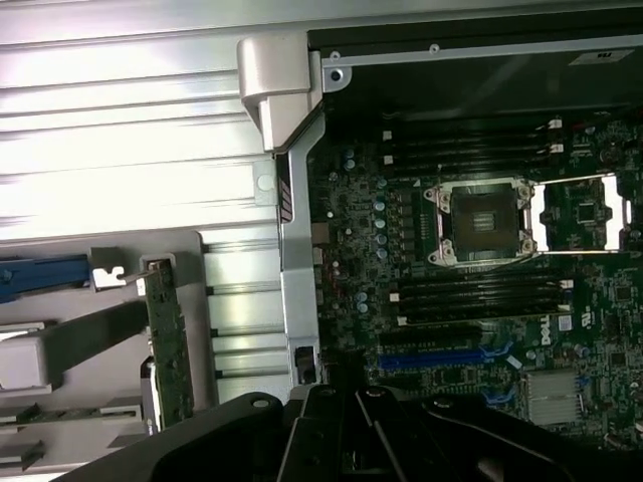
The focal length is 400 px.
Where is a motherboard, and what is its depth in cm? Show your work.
Location: (478, 260)
Edge pixels: (475, 119), (475, 393)
Size in the image = 393 - 119 = 274 px
True size ≈ 24.1 cm
Depth = focal length * true size / size in the image = 400 * 24.1 / 274 = 35.2 cm
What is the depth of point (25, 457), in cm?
35.0
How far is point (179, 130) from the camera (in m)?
0.364
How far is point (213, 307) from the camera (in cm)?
36.9
